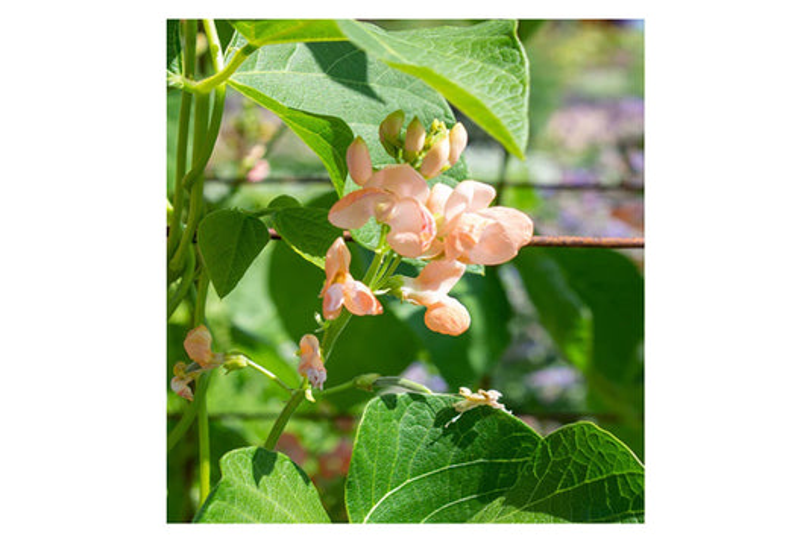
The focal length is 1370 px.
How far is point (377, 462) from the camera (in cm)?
35.7
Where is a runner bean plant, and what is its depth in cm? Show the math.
Location: (372, 275)
Endpoints: (290, 20), (450, 521)
Size in pixels = sqrt((450 - 290)^2 + (521 - 20)^2) = 526 px
Real size: about 13.6 cm
Distance from the camera = focal length * real size / size in pixels = 1370 * 13.6 / 526 = 35.4 cm
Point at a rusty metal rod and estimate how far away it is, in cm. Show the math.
Location: (554, 240)
Endpoints: (269, 231), (642, 243)
Size in pixels = sqrt((642 - 269)^2 + (243 - 231)^2) = 373 px
Real size: about 11.3 cm
Distance from the camera = focal length * real size / size in pixels = 1370 * 11.3 / 373 = 41.5 cm
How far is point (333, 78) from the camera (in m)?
0.369
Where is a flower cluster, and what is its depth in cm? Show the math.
Location: (421, 222)
Endpoints: (416, 119), (430, 328)
Size in pixels = sqrt((430 - 416)^2 + (328 - 119)^2) = 209 px
Real size: about 5.0 cm
Distance from the camera = focal length * real size / size in pixels = 1370 * 5.0 / 209 = 32.8 cm
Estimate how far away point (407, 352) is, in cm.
54.5
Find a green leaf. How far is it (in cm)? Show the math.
Location: (486, 469)
Endpoints: (352, 457), (641, 482)
Size in pixels = sqrt((641 - 352)^2 + (482 - 457)^2) = 290 px
Real size: about 7.6 cm
Distance from the camera = focal length * real size / size in pixels = 1370 * 7.6 / 290 = 35.9 cm
